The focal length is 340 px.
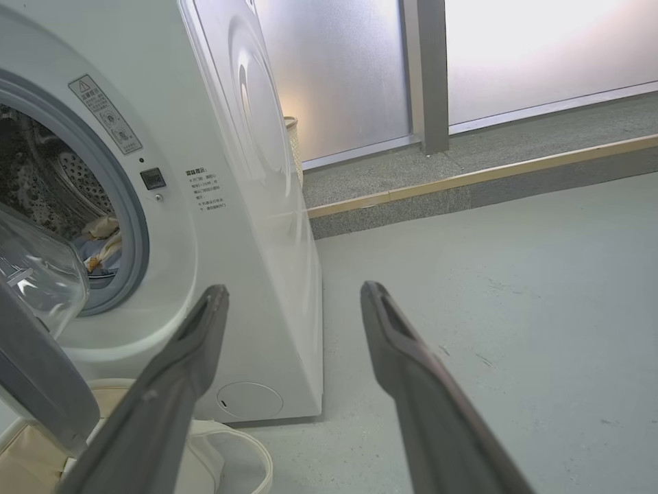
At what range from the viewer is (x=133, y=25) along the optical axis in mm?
280

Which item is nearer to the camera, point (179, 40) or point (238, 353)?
point (179, 40)

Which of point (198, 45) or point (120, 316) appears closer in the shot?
point (198, 45)

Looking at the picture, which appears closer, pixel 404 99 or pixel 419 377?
pixel 419 377

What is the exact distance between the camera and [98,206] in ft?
2.604

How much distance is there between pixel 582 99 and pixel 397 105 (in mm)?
684

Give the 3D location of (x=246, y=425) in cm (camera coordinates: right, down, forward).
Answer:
(-14.9, 32.0, 59.0)

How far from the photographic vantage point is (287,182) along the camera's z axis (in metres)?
0.642

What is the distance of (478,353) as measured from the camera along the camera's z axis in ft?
2.232

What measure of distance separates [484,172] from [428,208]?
194 millimetres

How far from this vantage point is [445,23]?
1.072 meters

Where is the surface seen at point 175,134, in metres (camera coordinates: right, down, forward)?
(-0.157, -0.115, 0.327)

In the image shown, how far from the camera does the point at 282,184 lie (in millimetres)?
597

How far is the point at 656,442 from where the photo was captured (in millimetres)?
491

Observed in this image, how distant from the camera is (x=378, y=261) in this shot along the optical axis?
99.3cm

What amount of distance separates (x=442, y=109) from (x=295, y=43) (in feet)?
1.835

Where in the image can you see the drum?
(29, 179)

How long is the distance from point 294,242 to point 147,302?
267mm

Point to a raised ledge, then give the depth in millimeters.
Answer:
(508,172), 1085 millimeters
